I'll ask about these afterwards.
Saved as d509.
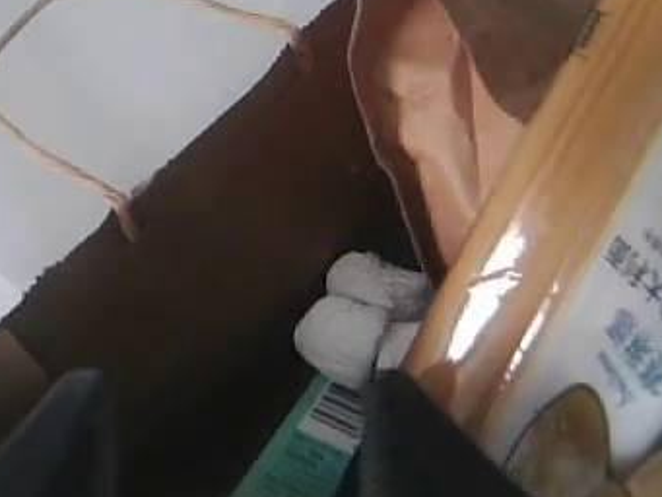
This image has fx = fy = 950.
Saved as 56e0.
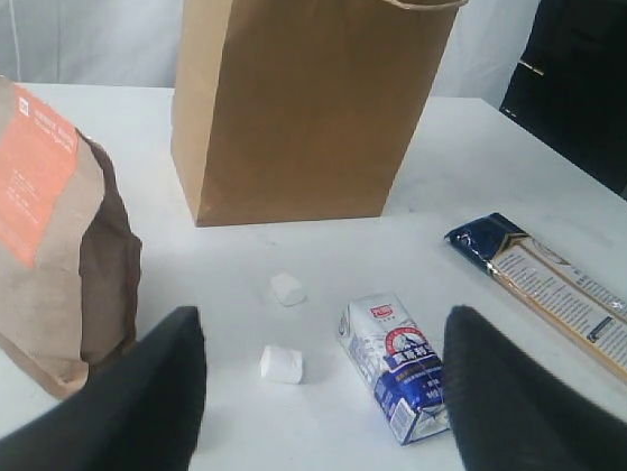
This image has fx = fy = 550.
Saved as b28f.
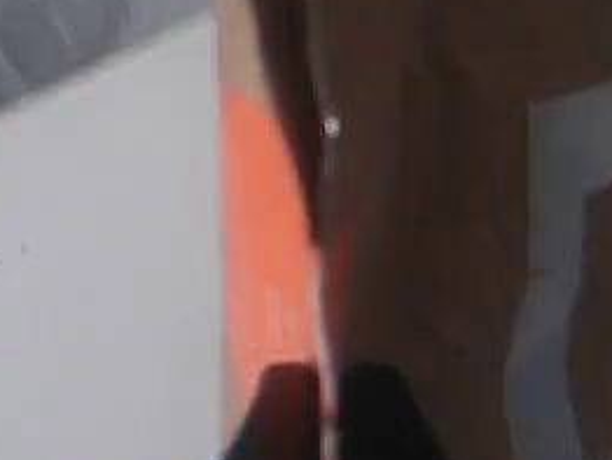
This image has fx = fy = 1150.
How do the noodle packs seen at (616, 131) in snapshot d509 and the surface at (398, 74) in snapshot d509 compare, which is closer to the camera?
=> noodle packs seen at (616, 131) in snapshot d509
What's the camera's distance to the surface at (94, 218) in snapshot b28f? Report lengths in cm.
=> 58.5
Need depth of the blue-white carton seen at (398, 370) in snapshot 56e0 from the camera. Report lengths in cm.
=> 39.5
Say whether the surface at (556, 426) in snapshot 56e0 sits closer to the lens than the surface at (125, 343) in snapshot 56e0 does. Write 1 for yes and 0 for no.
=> 1
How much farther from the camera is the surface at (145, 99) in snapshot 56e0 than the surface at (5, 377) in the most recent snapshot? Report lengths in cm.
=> 17.5
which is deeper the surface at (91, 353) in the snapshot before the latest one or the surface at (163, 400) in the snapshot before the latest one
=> surface at (91, 353) in the snapshot before the latest one
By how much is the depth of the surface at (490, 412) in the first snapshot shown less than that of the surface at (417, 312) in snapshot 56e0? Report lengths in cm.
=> 31.9
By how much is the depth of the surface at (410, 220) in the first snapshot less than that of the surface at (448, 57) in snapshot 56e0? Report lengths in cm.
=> 78.7
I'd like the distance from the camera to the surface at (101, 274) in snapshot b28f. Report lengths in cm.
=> 57.2
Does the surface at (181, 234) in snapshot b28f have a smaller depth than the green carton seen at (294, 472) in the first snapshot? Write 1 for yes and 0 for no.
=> 0
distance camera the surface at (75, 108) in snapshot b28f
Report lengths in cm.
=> 61.4
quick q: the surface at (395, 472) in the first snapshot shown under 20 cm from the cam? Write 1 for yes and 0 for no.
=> 1
